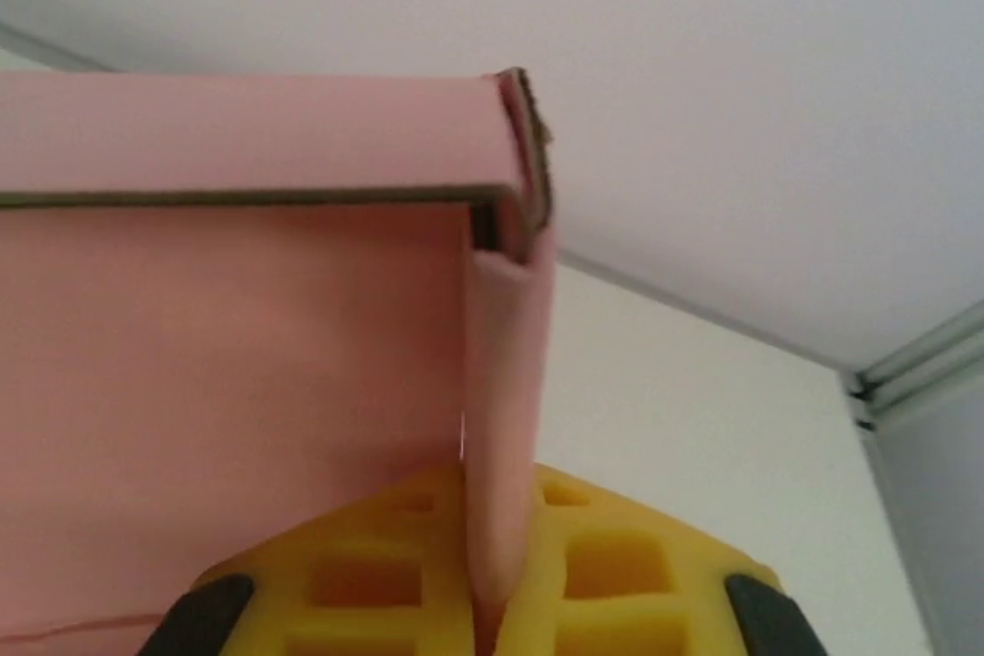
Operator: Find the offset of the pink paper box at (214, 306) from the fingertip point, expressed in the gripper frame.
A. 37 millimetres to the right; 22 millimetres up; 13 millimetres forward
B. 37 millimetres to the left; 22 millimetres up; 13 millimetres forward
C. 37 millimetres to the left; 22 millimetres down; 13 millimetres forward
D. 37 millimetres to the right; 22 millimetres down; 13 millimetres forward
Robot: B
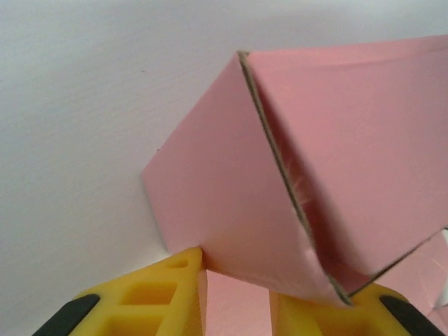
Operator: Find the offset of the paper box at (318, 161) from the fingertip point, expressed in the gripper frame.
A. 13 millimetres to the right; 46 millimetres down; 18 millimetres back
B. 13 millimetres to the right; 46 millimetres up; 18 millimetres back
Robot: B
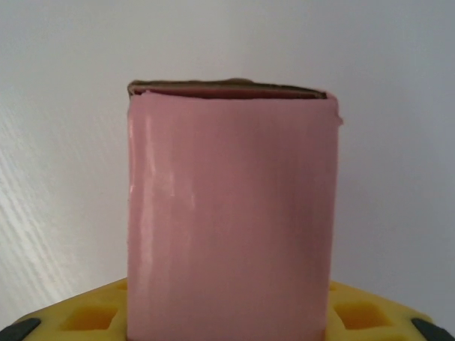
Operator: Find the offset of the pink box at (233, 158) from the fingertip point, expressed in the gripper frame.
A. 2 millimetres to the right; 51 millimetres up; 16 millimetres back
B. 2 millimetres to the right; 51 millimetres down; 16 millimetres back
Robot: A
